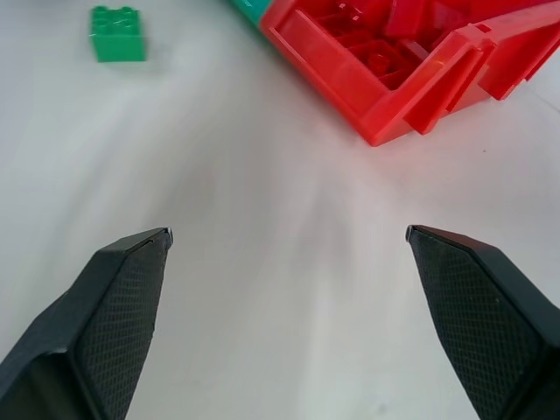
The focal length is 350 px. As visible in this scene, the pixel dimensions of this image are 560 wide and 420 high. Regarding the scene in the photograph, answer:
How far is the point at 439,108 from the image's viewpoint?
18.8cm

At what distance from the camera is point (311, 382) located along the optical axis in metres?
0.141

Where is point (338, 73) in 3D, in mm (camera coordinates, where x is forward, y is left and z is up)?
(200, -37, 78)

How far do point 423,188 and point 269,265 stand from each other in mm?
108

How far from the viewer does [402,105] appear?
177mm

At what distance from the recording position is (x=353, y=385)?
0.142 m

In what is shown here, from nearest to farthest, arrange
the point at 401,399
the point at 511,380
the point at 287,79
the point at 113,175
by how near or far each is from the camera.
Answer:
the point at 511,380
the point at 401,399
the point at 113,175
the point at 287,79

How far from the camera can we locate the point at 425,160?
0.221 metres

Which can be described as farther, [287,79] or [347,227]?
[287,79]

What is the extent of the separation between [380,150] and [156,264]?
0.566ft

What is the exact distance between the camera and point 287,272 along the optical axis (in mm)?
166

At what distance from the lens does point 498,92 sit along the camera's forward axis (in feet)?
0.773

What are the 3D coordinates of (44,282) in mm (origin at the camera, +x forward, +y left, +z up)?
(147, 99, -32)

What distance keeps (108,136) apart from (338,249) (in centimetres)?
14.2

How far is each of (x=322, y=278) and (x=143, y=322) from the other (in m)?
0.103

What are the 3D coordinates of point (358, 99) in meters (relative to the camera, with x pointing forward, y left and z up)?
(0.193, -0.047, 0.061)

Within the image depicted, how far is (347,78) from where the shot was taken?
0.645 ft

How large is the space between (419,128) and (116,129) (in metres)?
0.176

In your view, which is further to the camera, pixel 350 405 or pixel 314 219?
pixel 314 219

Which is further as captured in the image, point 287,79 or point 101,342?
point 287,79

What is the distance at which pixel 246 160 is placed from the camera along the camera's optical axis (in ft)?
0.663

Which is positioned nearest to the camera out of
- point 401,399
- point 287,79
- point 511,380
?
point 511,380

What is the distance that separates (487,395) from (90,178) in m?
0.186
